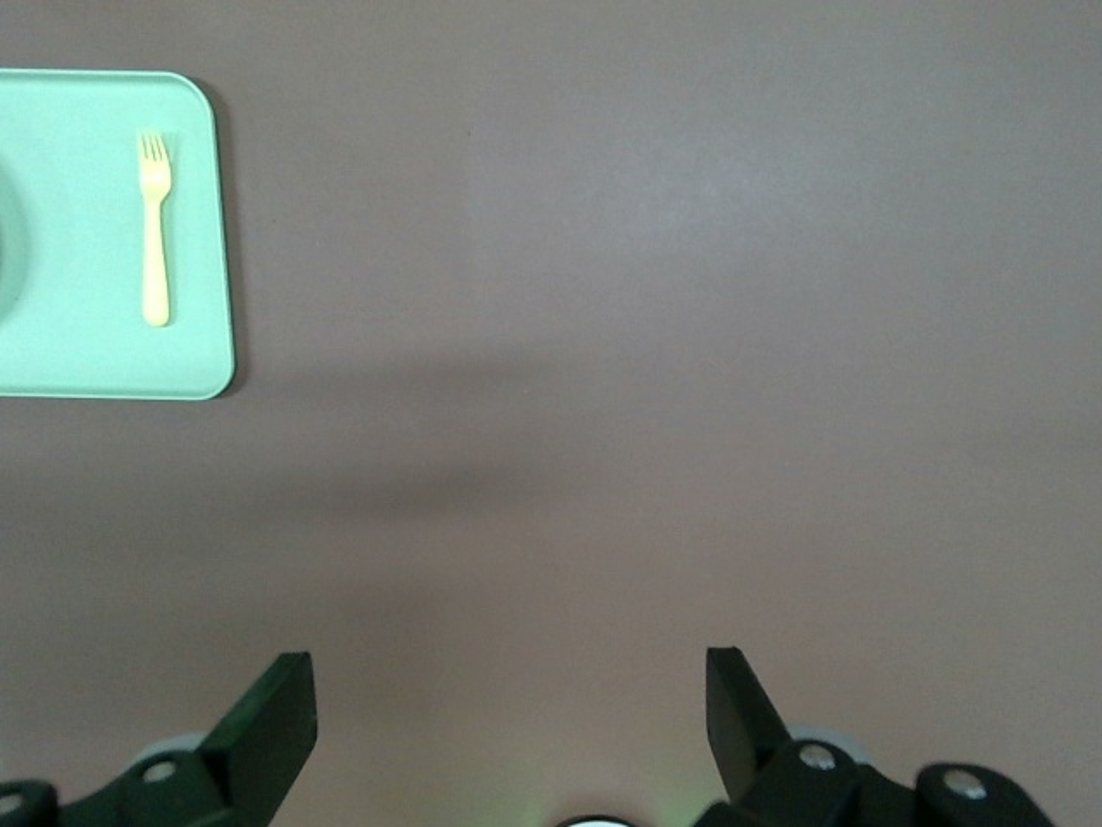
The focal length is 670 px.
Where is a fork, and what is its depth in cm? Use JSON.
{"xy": [157, 233], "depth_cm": 55.8}
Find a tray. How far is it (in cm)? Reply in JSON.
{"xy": [78, 336], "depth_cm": 58.3}
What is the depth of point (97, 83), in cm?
53.4
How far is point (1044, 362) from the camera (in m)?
0.561
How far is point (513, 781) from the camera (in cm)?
67.8
